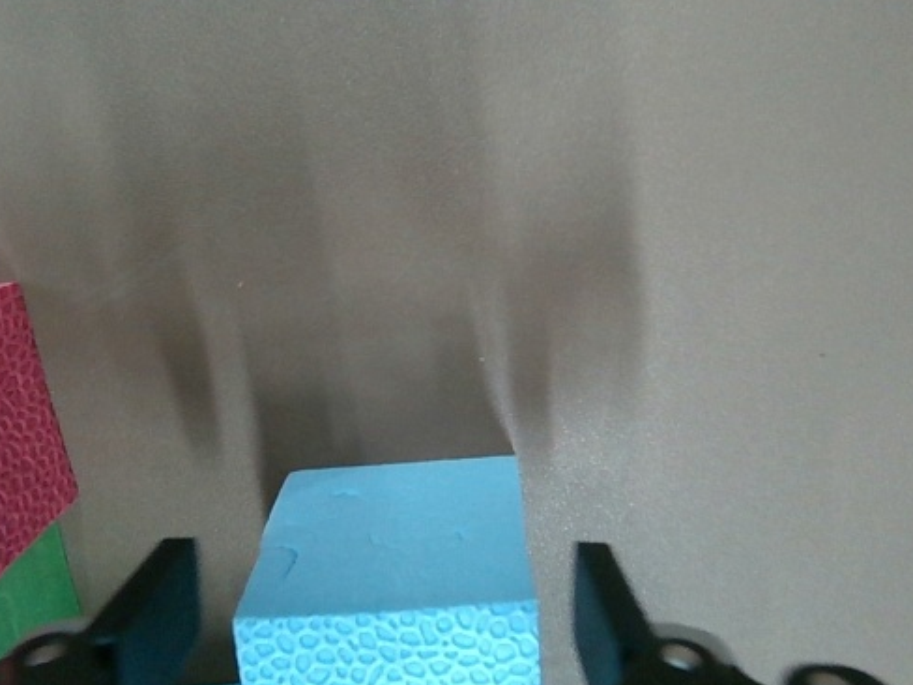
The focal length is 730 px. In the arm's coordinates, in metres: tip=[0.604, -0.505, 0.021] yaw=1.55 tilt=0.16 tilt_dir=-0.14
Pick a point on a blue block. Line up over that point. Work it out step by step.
Blue block: pixel (397, 611)
Going straight down, the gripper lands at: (385, 591)
Offset right in the picture ≈ 0.006 m
Offset up in the picture ≈ 0.019 m (measured parallel to the ground, though from here the point appears below the landing spot)
Picture right, in the arm's axes = (cos(yaw), sin(yaw)) = (cos(1.55), sin(1.55)) = (0.021, 1.000)
Picture up, in the arm's axes = (-sin(yaw), cos(yaw)) = (-1.000, 0.021)
Move = offset right * picture right + offset up * picture up = 0.006 * (0.021, 1.000) + 0.019 * (-1.000, 0.021) = (-0.019, 0.006) m
Goal = tip + move = (0.604, -0.505) + (-0.019, 0.006) = (0.585, -0.499) m
Distance to move = sqrt((-0.019)^2 + 0.006^2) = 0.01992 m
Lined up before the move (within 0.02 m)? 0.01992 < 0.02, so yes
